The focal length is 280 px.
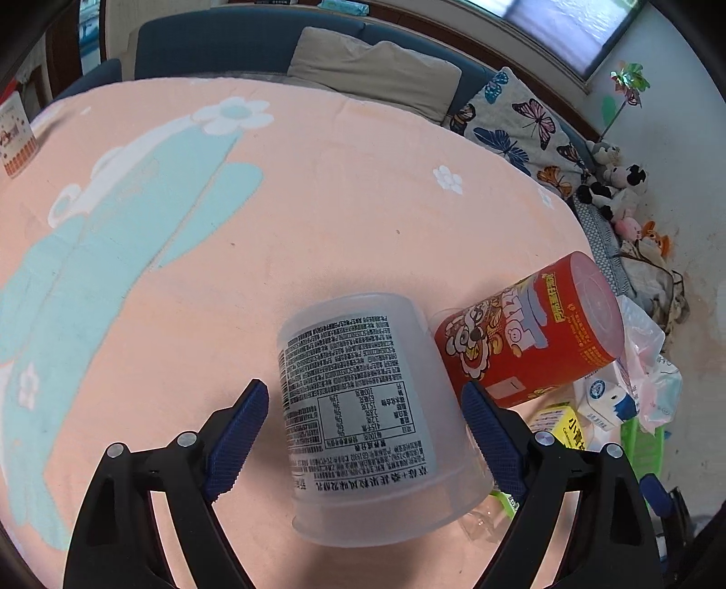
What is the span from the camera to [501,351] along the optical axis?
12.3 centimetres

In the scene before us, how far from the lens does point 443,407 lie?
0.096m

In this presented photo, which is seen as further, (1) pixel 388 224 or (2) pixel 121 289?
(1) pixel 388 224

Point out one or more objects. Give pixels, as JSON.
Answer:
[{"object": "small cup", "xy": [16, 135]}, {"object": "clear plastic cup", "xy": [363, 407]}]

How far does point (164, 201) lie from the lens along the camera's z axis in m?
0.177

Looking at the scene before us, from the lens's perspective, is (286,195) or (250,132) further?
(250,132)

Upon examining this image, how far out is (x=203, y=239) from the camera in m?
0.175

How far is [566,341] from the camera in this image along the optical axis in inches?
3.71

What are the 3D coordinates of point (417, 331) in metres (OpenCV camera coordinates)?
(0.022, 0.009, 0.111)

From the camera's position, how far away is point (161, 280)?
0.508ft

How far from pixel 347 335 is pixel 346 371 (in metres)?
0.014

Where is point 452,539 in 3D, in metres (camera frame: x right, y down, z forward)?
(0.063, 0.163, 0.139)

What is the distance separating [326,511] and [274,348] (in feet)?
0.347

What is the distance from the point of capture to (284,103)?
0.879 feet

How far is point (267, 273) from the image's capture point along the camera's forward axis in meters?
0.180

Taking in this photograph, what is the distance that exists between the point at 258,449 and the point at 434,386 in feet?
0.351

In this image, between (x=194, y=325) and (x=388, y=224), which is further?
(x=388, y=224)

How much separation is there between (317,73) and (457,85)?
49.7 cm
